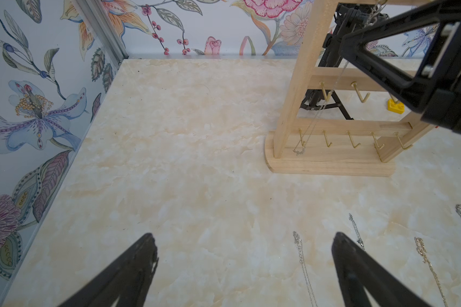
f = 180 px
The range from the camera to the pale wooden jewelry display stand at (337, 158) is 35.2 cm.
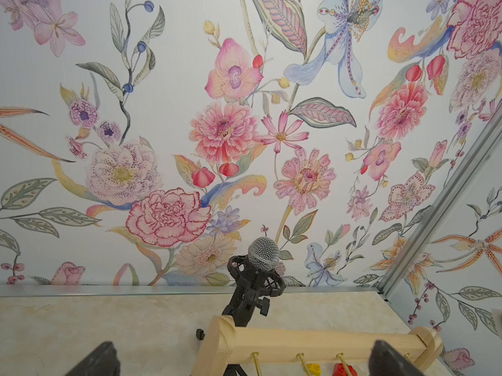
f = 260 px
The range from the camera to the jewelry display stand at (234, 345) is 18.0 cm.
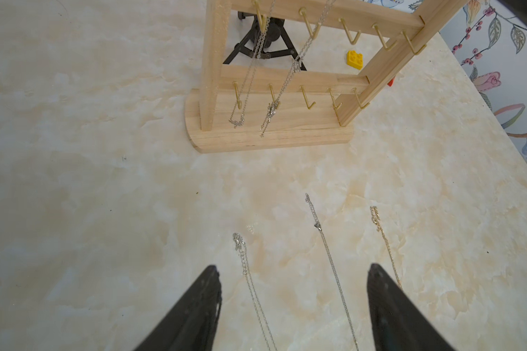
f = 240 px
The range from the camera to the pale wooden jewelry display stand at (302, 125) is 35.1 cm.
